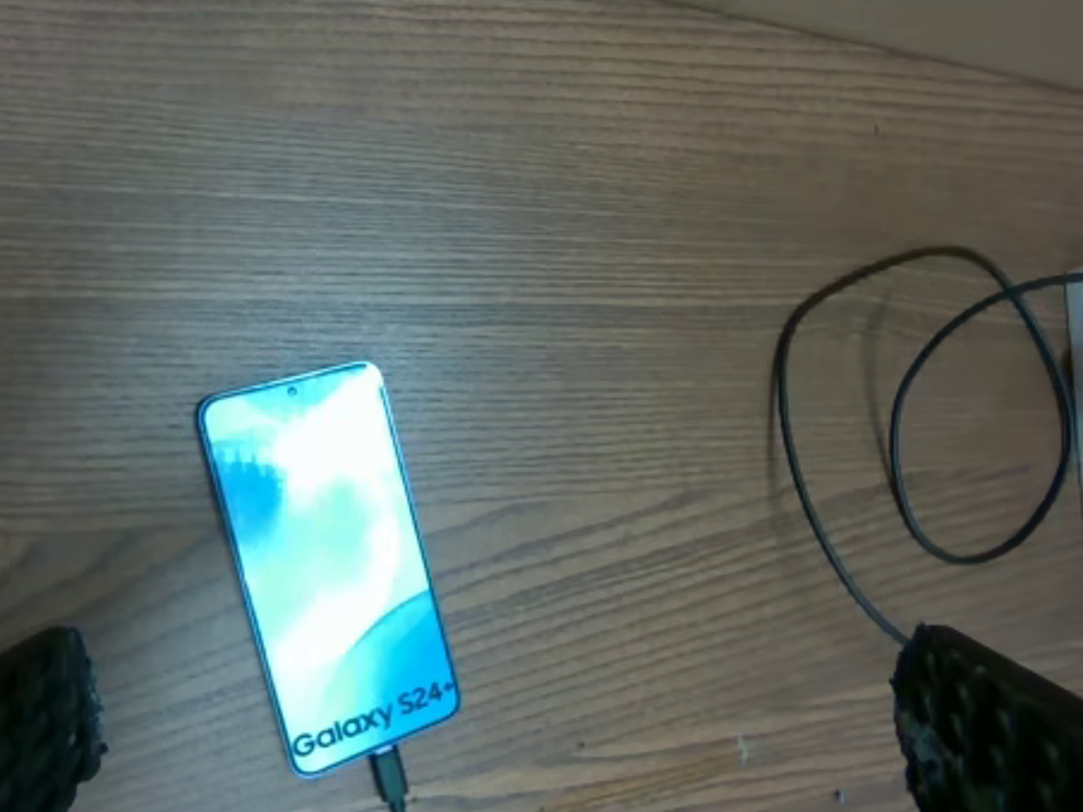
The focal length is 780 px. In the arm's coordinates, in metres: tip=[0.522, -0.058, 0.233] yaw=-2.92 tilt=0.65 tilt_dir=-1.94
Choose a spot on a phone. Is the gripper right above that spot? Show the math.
Phone: at (303, 446)
Spot straight below the gripper: (238, 518)
Error right in the image: about 0.024 m
Error up in the image: about 0.028 m
Image right, in the arm's axes = (cos(yaw), sin(yaw)) = (cos(-2.92), sin(-2.92)) = (-0.976, -0.220)
Image up, in the arm's axes = (-sin(yaw), cos(yaw)) = (0.220, -0.976)
Move = error right * image right + error up * image up = 0.024 * (-0.976, -0.220) + 0.028 * (0.220, -0.976) = (-0.017, -0.033) m
Target = tip + move = (0.522, -0.058) + (-0.017, -0.033) = (0.505, -0.091) m
Distance to move = sqrt((-0.017)^2 + (-0.033)^2) = 0.037 m
Lined up (within 0.02 m)? 0.037 >= 0.02, so no
